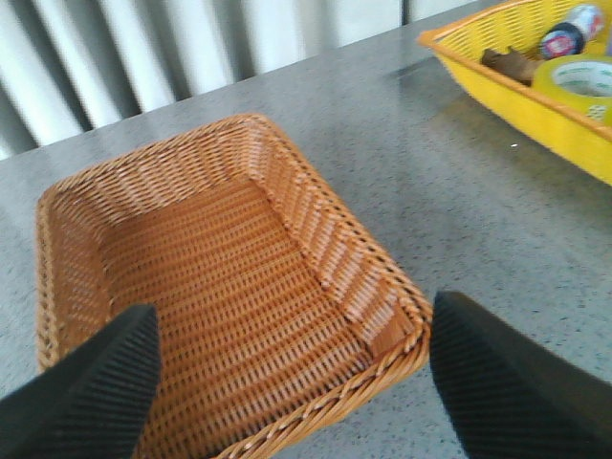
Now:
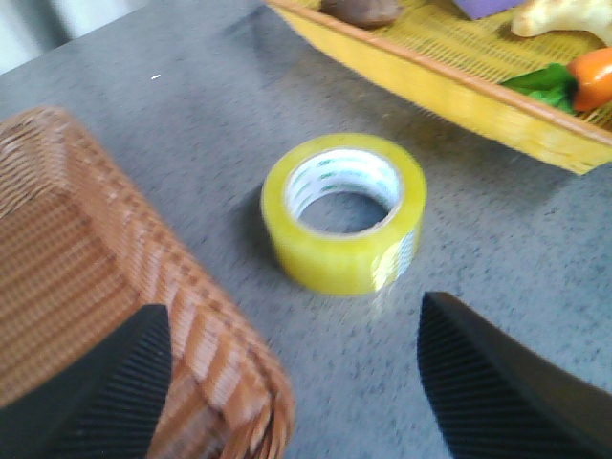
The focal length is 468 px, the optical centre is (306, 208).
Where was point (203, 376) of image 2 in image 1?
[354, 319]
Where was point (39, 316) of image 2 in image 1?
[227, 258]
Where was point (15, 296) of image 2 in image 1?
[211, 242]
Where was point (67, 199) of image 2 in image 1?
[254, 184]
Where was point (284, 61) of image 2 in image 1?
[435, 107]
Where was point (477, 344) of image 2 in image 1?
on the gripper
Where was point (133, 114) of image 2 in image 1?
[305, 132]
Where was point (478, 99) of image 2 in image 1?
out of view
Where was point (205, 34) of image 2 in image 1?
[368, 81]
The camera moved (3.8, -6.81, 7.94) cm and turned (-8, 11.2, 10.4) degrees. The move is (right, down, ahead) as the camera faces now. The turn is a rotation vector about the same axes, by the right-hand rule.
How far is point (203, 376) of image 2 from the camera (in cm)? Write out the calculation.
Same point in image 1: (354, 319)
Lens distortion: small
With the camera's turn undone = (354, 319) rotated by (8, -11.2, -10.4) degrees = (275, 250)
Shift in y = 250 - 376 = -126 px
Pixels from centre = 250 - 208 = 42 px
Depth = (focal length * move down - pixels from centre * move ahead) / shift = (468 * (-6.81) - 42 * 7.94) / (-126) = (-3187.08 - 333.48) / (-126) = -3520.56 / (-126) = 27.9 cm
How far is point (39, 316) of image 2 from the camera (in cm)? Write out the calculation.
Same point in image 1: (227, 258)
Lens distortion: small
With the camera's turn undone = (227, 258) rotated by (8, -11.2, -10.4) degrees = (135, 216)
Shift in y = 216 - 316 = -100 px
Pixels from centre = 216 - 208 = 8 px
Depth = (focal length * move down - pixels from centre * move ahead) / shift = (468 * (-6.81) - 8 * 7.94) / (-100) = (-3187.08 - 63.52) / (-100) = -3250.6 / (-100) = 32.5 cm
